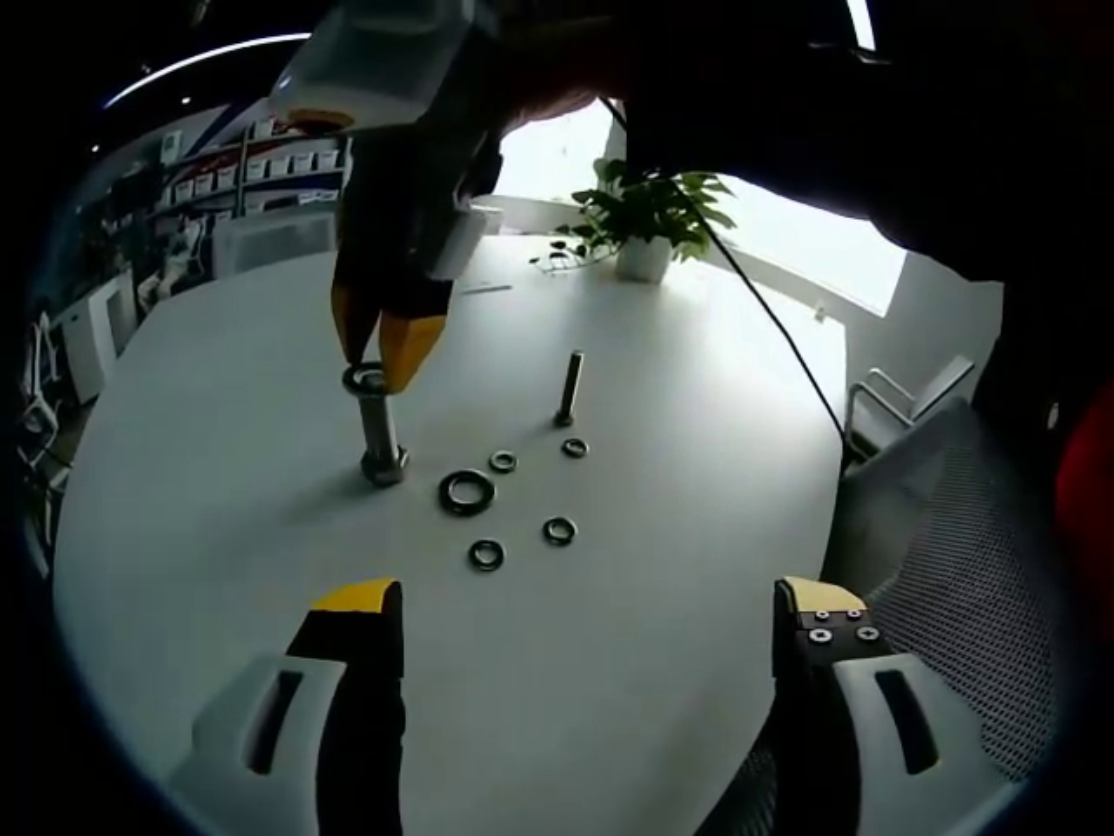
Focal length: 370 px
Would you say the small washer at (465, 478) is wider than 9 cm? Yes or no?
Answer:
no
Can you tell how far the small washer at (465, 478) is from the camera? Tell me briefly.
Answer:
22.5 cm from the camera.
